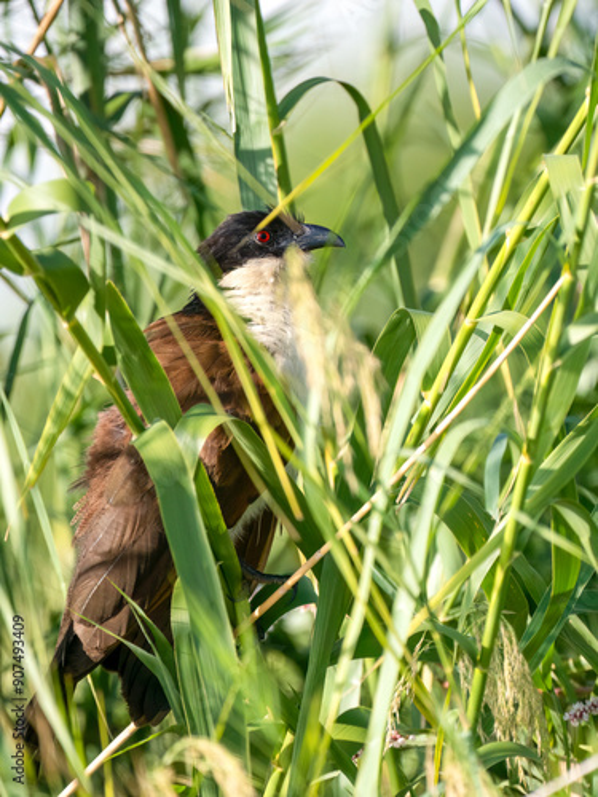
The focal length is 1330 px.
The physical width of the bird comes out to 108 mm.
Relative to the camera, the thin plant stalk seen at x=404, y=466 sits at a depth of 577 mm.
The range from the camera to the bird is 697 mm.
